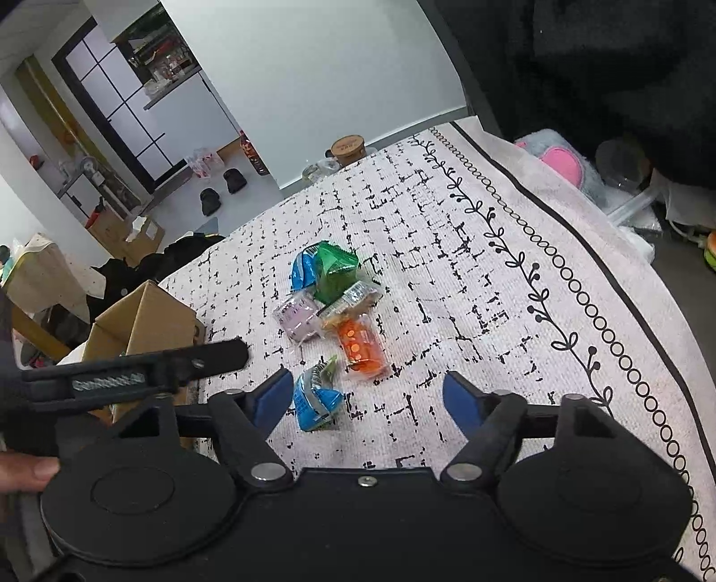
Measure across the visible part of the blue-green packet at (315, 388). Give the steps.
Physical span ≈ 4.6 cm
Edge pixels: (310, 368), (325, 426)
Span in the image = sqrt((325 - 310)^2 + (426 - 368)^2) = 60 px
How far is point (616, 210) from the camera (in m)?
0.237
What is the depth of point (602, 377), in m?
0.174
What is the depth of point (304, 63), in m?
1.035
